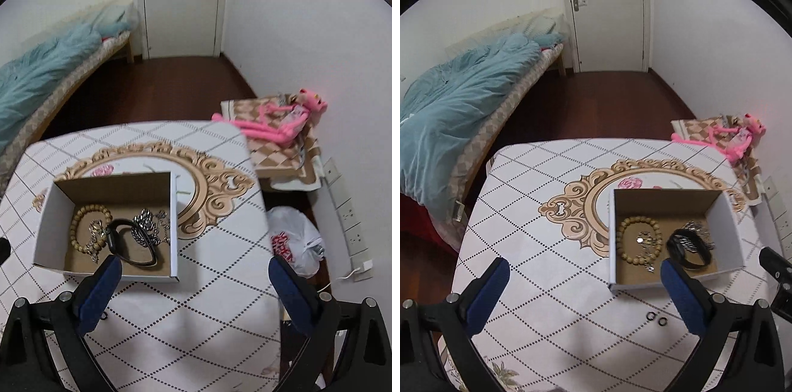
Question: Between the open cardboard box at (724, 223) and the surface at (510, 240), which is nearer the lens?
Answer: the open cardboard box at (724, 223)

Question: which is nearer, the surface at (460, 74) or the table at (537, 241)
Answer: the table at (537, 241)

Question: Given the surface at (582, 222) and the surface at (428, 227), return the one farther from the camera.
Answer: the surface at (428, 227)

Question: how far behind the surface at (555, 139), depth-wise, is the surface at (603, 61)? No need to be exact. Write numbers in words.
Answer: seven hundred twenty-five millimetres

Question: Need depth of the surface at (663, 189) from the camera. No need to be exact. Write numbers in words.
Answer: two hundred forty-two millimetres

